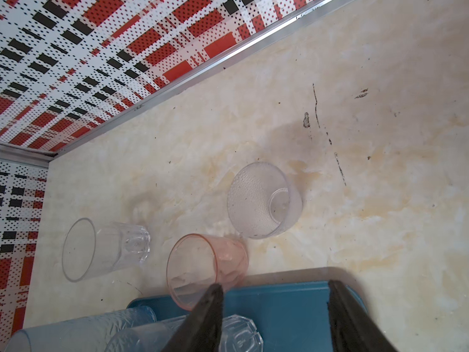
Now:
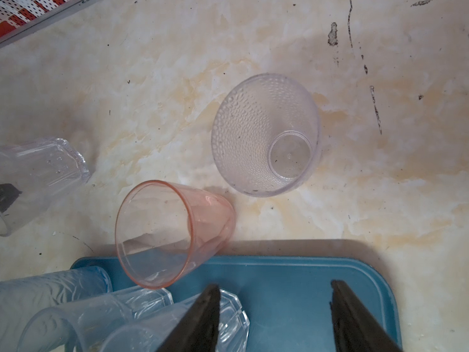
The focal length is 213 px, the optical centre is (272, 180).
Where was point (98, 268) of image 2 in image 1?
[146, 307]
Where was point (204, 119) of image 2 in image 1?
[223, 184]
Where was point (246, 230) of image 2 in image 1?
[256, 265]
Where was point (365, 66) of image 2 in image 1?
[330, 139]
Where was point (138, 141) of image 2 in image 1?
[176, 204]
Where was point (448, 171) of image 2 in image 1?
[395, 209]
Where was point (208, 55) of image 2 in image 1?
[224, 140]
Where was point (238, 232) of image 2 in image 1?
[251, 268]
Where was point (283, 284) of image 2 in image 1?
[286, 306]
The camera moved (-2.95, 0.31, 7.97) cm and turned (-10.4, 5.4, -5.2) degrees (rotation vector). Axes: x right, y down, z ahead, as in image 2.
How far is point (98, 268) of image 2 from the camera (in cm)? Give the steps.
Match in image 1: (146, 307)
Lens distortion: small, but non-square pixels can throw off triangulation
Depth by eye ≈ 26.6 cm
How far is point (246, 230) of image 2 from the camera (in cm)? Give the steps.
Match in image 1: (256, 265)
Lens distortion: small, but non-square pixels can throw off triangulation
Depth by eye ≈ 21.9 cm
